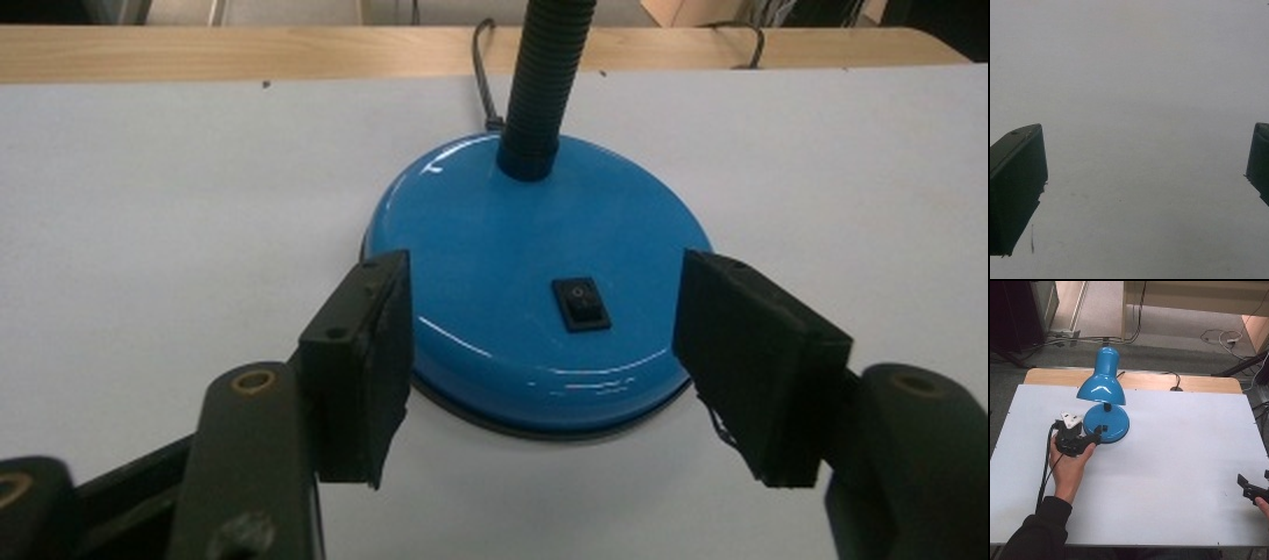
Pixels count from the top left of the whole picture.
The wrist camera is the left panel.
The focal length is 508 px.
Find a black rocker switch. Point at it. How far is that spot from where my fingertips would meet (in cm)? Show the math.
Where the fingertips would meet: at (540, 289), depth ≈ 11.2 cm
Black rocker switch: at (583, 304), depth ≈ 16.7 cm
Ahead = object depth − fingertip depth = 16.7 − 11.2 = 5.5 cm
Right of the fingertips ≈ 2.0 cm
Down from the fingertips ≈ 0.6 cm
Total distance = √(ahead² + right² + down²) = √(5.5² + 2.0² + 0.6²) = 5.9 cm
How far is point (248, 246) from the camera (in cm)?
20.1
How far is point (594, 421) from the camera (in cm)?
16.3
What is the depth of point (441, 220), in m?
0.188
